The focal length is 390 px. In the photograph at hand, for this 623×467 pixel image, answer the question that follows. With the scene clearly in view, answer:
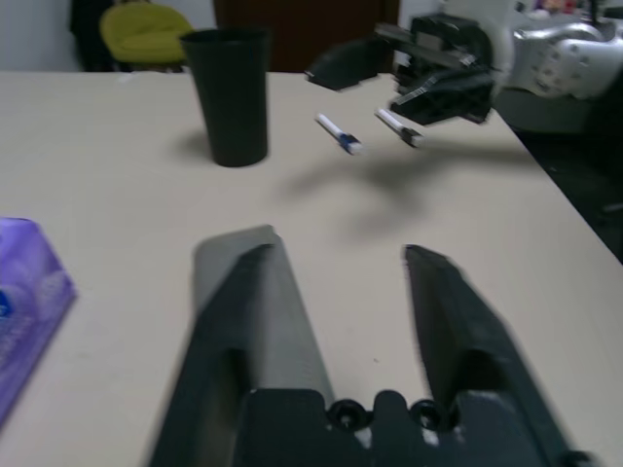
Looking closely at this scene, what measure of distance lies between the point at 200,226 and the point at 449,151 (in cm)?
26.6

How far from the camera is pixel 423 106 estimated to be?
0.699 ft

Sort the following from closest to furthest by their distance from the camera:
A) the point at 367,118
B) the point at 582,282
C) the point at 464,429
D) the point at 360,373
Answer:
the point at 464,429 → the point at 360,373 → the point at 582,282 → the point at 367,118

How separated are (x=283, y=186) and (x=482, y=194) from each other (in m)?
0.175

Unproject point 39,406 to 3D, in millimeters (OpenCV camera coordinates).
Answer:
(-133, 84, 187)

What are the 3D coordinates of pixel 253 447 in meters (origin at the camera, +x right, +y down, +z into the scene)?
(-0.008, 0.031, 0.055)

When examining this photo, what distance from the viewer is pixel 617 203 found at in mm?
1709

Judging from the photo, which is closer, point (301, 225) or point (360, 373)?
point (360, 373)

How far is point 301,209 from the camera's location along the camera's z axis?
0.321 meters

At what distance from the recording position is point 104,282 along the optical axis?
257 mm

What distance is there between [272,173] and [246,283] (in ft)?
0.929

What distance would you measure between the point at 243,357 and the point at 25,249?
183 millimetres

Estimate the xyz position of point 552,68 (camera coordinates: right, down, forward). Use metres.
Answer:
(0.187, -0.129, 0.293)

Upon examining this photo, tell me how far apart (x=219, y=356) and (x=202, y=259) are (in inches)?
6.44

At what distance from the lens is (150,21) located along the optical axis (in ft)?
4.733

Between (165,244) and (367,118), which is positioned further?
(367,118)

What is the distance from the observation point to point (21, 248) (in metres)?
0.197

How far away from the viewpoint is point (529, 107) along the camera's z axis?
2151 millimetres

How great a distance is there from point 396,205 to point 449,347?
245 mm

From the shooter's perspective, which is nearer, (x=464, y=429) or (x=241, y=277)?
(x=464, y=429)

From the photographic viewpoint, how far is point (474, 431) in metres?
0.058

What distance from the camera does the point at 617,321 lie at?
21.7 cm

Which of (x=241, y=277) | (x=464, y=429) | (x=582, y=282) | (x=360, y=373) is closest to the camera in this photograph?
(x=464, y=429)
